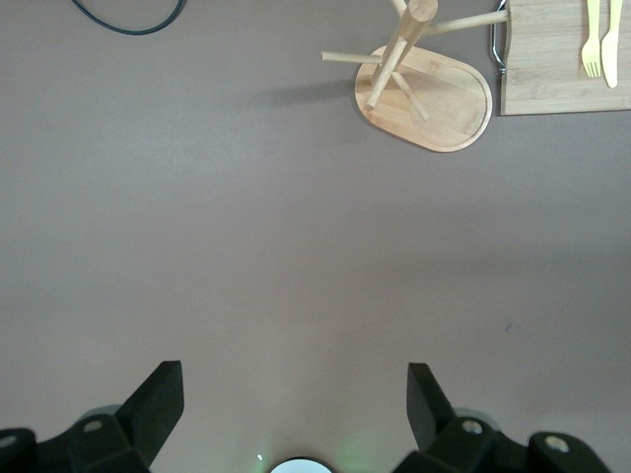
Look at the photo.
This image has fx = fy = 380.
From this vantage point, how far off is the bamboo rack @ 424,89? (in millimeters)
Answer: ~590 millimeters.
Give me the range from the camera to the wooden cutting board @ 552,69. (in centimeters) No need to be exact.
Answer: ~57 centimeters.
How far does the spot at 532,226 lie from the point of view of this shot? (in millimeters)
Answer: ~636 millimeters.
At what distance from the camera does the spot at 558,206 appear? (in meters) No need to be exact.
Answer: ~0.63 meters.
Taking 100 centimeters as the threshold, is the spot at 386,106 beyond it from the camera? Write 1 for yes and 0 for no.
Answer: 0
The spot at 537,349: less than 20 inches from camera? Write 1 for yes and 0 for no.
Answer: 0
